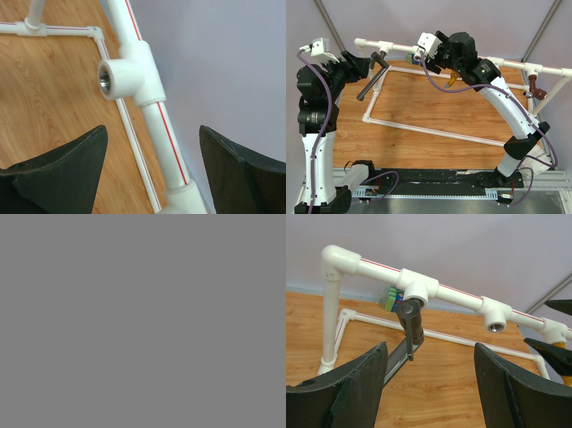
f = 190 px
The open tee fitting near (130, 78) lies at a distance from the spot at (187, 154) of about 23.6 inches.
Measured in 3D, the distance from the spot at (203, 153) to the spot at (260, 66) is 15.5 inches.
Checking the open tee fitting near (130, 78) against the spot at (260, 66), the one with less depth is the open tee fitting near (130, 78).
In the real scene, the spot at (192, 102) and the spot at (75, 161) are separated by 21.6 inches, point to point.
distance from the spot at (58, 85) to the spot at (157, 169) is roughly 15.8 inches
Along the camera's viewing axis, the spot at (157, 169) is 25.1 inches out.
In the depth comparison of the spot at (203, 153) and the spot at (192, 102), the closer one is the spot at (203, 153).
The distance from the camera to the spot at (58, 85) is 21.1 inches.
